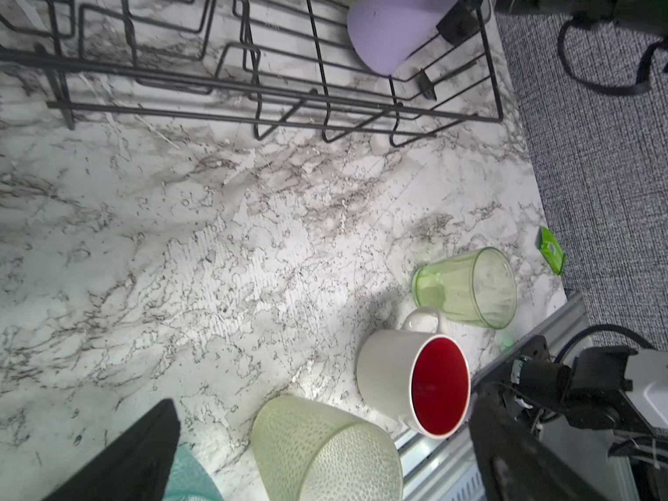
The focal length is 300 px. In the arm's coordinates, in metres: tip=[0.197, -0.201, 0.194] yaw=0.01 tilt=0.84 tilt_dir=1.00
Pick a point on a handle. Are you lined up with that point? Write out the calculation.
Handle: at (422, 312)
Going straight down, the gripper lands at: (205, 350)
Offset right in the picture ≈ 0.223 m
Offset up in the picture ≈ 0.028 m
Picture right, in the arm's axes = (cos(yaw), sin(yaw)) = (cos(0.01), sin(0.01)) = (1.000, 0.010)
Picture up, in the arm's axes = (-sin(yaw), cos(yaw)) = (-0.010, 1.000)
Move = offset right · picture right + offset up · picture up = 0.223 · (1.000, 0.010) + 0.028 · (-0.010, 1.000) = (0.223, 0.030) m
Target = tip + move = (0.197, -0.201) + (0.223, 0.030) = (0.420, -0.171) m
Length of the move = √(0.223² + 0.030²) = 0.225 m
Lined up (within 0.02 m)? 0.225 ≥ 0.02, so no
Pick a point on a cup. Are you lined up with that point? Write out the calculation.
Cup: at (434, 397)
Going straight down, the gripper lands at: (205, 350)
Offset right in the picture ≈ 0.217 m
Offset up in the picture ≈ -0.052 m
Picture right, in the arm's axes = (cos(yaw), sin(yaw)) = (cos(0.01), sin(0.01)) = (1.000, 0.010)
Picture up, in the arm's axes = (-sin(yaw), cos(yaw)) = (-0.010, 1.000)
Move = offset right · picture right + offset up · picture up = 0.217 · (1.000, 0.010) + (-0.052) · (-0.010, 1.000) = (0.218, -0.050) m
Target = tip + move = (0.197, -0.201) + (0.218, -0.050) = (0.415, -0.251) m
Length of the move = √(0.218² + (-0.050)²) = 0.224 m
Lined up (within 0.02 m)? 0.224 ≥ 0.02, so no
